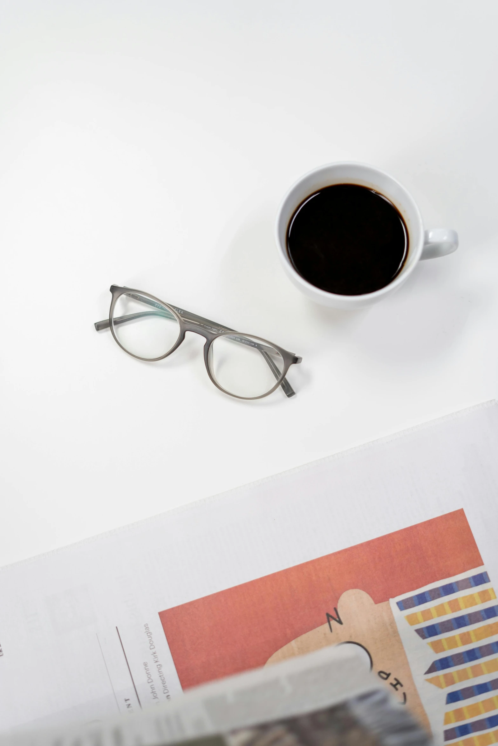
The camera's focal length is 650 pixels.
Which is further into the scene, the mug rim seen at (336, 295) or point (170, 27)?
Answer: Of the two, the mug rim seen at (336, 295) and point (170, 27), the farther is point (170, 27).
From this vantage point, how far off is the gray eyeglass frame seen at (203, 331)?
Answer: The z-distance from the camera to the gray eyeglass frame seen at (203, 331) is 43.6 centimeters.
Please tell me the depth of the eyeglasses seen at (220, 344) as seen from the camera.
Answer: The eyeglasses seen at (220, 344) have a depth from the camera of 44.7 centimeters.
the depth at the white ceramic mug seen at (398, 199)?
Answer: The range from the camera to the white ceramic mug seen at (398, 199) is 39.8 centimeters.
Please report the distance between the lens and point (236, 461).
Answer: Point (236, 461) lies at roughly 43.7 centimeters from the camera.
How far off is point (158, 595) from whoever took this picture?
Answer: As far as I can tell, point (158, 595) is 43.2 centimeters from the camera.
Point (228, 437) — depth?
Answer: The depth of point (228, 437) is 43.9 centimeters.
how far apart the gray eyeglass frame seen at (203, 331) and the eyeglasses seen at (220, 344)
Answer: Straight-line distance, the gray eyeglass frame seen at (203, 331) to the eyeglasses seen at (220, 344): 1.8 centimeters.
